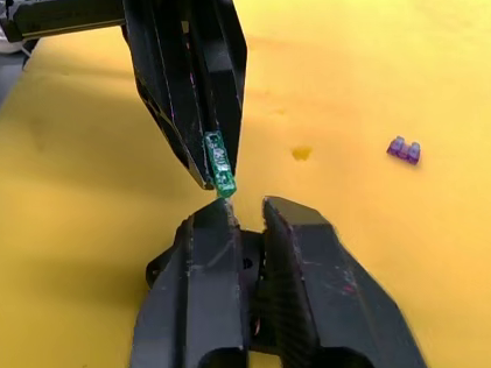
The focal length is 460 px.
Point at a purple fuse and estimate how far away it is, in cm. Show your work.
Position in the image: (402, 148)
Opposite edges: (391, 143), (419, 155)
Size in pixels = sqrt((419 - 391)^2 + (155 - 143)^2) = 30 px
Real size ≈ 1.8 cm
Distance from the camera = focal length * real size / size in pixels = 460 * 1.8 / 30 = 27.6 cm
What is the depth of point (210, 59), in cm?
13.8
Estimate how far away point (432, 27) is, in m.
0.39
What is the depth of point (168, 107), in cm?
12.9
